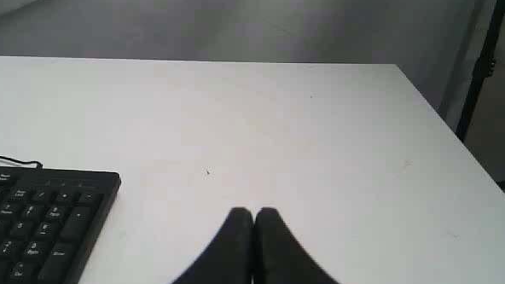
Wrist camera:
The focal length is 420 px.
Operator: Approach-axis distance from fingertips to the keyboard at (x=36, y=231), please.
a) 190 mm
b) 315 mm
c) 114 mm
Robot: a)
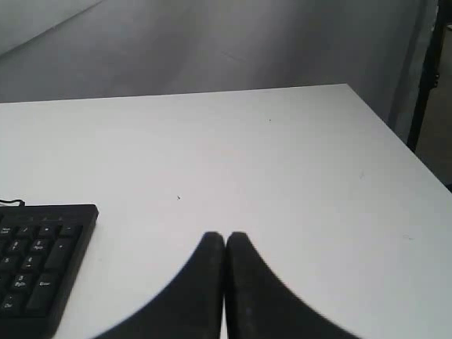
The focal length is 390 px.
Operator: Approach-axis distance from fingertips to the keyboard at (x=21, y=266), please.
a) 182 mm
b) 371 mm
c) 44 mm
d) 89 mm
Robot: a)
